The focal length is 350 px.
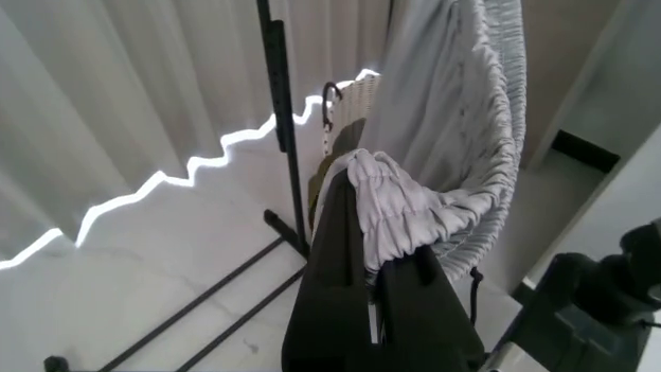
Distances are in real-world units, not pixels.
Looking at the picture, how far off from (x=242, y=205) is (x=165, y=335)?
508 mm

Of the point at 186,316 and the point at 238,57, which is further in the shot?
the point at 238,57

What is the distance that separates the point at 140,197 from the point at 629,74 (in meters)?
1.830

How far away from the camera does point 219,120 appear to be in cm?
143.4

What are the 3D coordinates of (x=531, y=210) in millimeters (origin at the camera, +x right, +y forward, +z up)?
(753, 1278, -92)

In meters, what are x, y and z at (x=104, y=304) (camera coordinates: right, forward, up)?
(-0.696, 1.052, -0.366)

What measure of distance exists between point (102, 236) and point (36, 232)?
0.197 m

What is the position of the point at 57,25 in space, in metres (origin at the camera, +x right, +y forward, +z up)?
(-0.731, 0.919, 0.430)

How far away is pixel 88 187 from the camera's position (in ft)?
4.008

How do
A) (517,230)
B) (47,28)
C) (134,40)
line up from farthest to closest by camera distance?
(517,230), (134,40), (47,28)

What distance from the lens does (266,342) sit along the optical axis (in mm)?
970

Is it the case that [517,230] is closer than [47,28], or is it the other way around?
[47,28]

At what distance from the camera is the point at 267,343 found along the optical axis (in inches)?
38.18

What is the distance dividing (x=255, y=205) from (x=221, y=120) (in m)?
0.408

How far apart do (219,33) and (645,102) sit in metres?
1.525

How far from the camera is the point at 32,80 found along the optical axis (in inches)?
37.20

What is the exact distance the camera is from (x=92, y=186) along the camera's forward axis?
4.027 feet

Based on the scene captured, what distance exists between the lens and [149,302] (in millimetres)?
1058

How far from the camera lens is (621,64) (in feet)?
3.871

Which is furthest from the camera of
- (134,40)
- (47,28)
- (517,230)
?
(517,230)

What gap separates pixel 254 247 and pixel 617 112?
141.9 cm

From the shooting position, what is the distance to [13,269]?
1124 mm
